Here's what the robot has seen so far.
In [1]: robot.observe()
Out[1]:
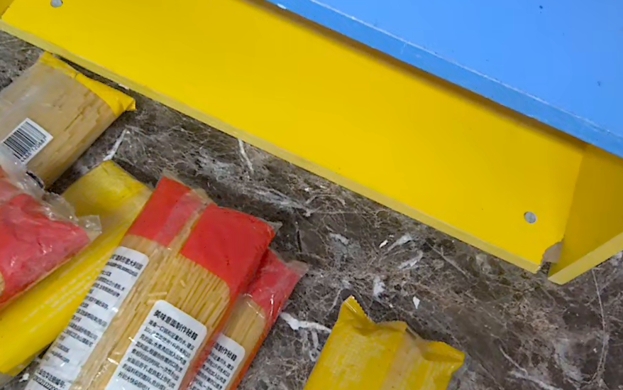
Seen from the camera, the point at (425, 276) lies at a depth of 0.371 meters.
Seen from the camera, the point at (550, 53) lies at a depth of 0.286 meters.
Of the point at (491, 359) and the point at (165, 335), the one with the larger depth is the point at (491, 359).
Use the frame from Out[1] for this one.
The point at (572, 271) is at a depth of 0.367 meters.
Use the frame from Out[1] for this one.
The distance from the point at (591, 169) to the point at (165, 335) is 0.352 meters.
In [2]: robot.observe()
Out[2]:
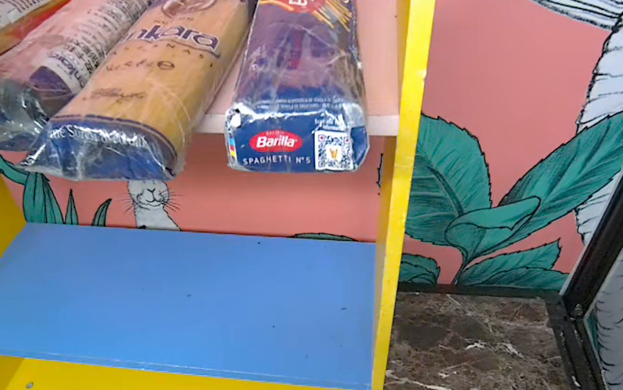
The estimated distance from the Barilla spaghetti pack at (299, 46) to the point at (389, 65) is 0.096 meters.
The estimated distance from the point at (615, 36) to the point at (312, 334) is 0.444 meters.
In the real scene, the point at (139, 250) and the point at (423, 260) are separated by 0.431 meters, point to point.
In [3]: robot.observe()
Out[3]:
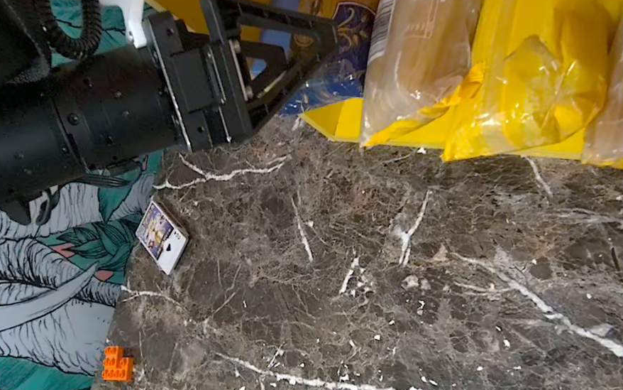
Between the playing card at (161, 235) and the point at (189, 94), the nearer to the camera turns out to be the point at (189, 94).
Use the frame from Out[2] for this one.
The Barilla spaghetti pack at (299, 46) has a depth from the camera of 0.274 meters.
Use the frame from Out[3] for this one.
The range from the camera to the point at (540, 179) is 0.410 meters.
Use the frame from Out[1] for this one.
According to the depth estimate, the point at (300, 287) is 0.352 meters from the camera.
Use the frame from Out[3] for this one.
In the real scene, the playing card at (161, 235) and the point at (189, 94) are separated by 0.469 meters, point to point.
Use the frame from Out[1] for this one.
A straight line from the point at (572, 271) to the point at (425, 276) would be 0.110 meters long.
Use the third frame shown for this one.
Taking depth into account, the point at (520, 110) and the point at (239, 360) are 0.415 meters apart.
